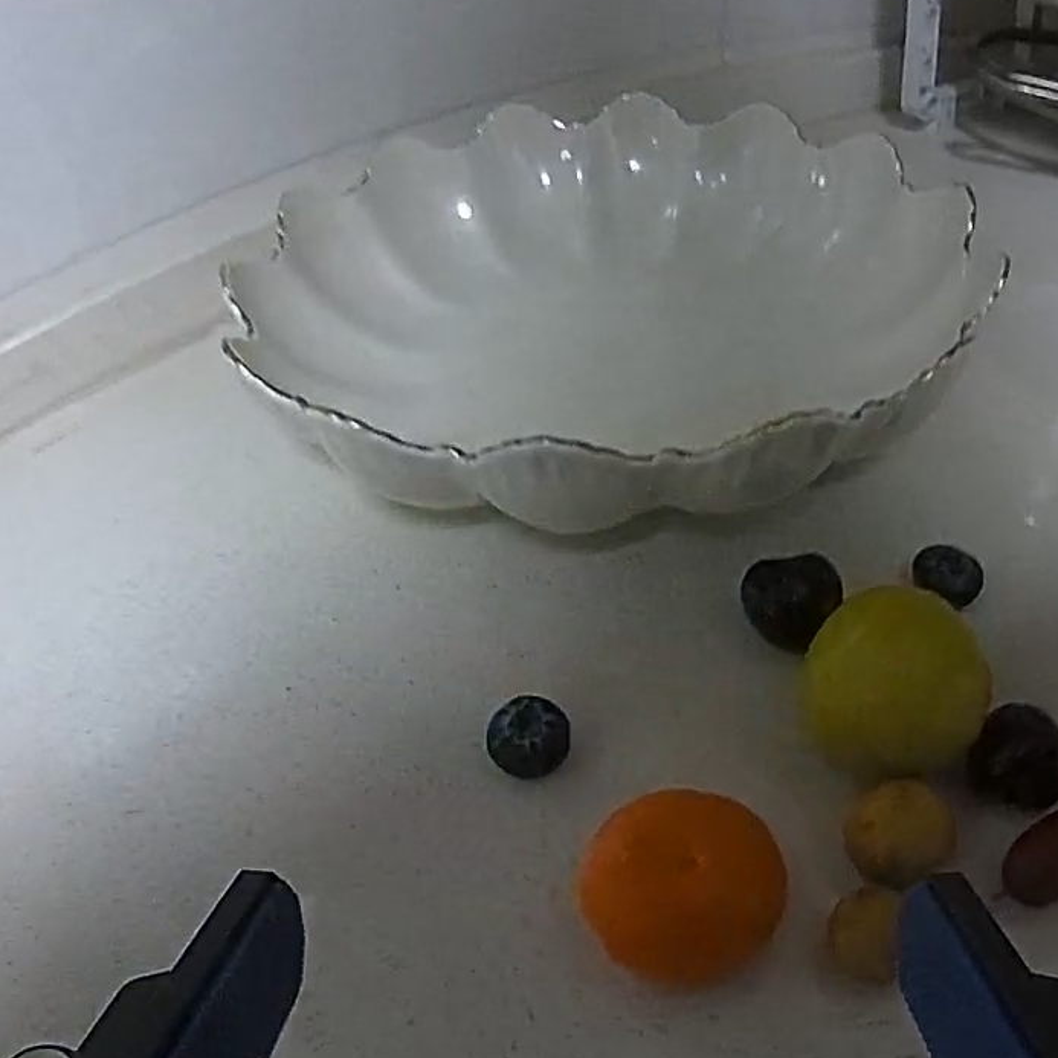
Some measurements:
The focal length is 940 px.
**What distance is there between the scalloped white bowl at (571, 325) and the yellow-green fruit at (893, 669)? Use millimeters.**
232mm

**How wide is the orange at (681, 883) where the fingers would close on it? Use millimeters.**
44mm

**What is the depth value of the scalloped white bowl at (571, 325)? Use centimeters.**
38.1cm

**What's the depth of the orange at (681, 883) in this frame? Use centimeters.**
19.3cm

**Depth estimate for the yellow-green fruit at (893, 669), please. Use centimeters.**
21.3cm

